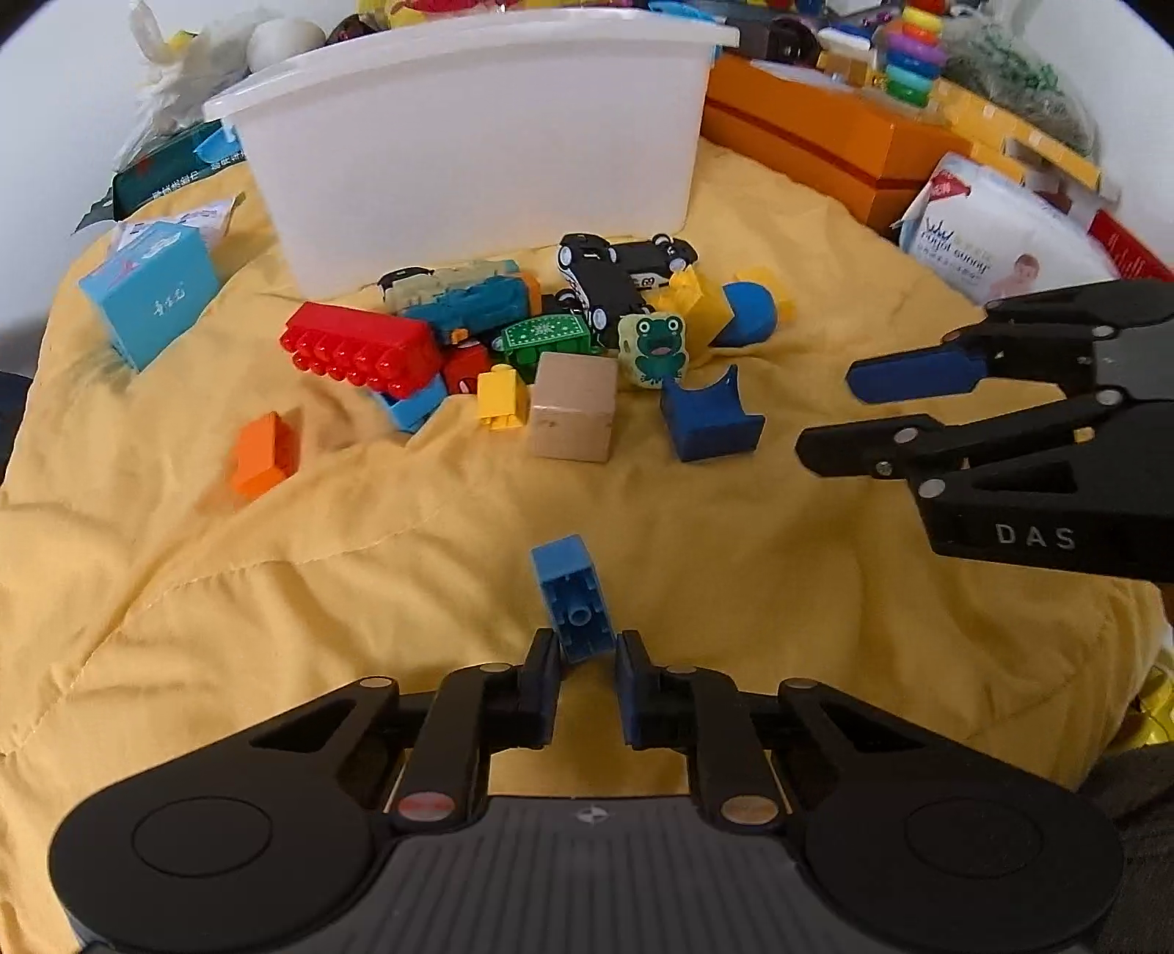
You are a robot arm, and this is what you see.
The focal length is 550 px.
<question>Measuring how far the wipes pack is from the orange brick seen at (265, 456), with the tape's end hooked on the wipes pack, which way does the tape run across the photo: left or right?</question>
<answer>left</answer>
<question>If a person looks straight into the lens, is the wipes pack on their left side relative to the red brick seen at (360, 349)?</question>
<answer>yes</answer>
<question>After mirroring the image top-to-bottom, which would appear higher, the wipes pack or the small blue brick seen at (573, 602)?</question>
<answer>the small blue brick</answer>
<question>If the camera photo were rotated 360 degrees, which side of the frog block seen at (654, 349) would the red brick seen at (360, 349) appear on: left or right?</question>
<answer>left</answer>
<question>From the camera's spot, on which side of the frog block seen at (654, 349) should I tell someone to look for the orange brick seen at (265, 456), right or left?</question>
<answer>left</answer>
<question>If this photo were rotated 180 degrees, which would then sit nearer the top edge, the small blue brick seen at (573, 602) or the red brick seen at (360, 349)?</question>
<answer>the small blue brick</answer>
